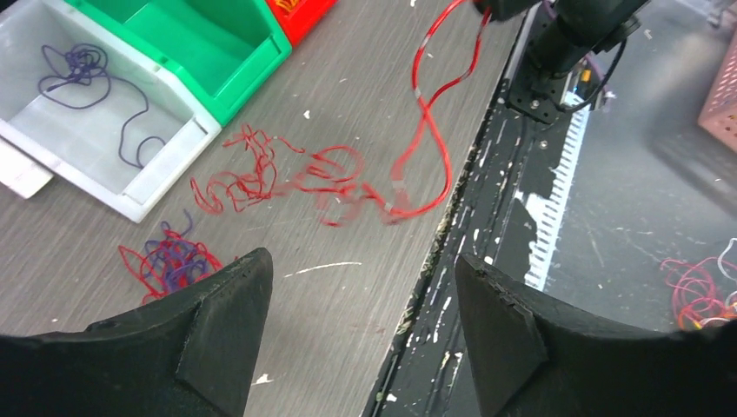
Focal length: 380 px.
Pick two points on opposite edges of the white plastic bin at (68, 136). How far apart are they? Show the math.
Actual span: about 12.2 cm
Opposite edges: (47, 166), (128, 45)
Span in the image = sqrt((128 - 47)^2 + (166 - 45)^2) = 146 px
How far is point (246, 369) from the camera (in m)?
0.118
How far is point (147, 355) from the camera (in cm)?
6.6
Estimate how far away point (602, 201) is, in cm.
47.7
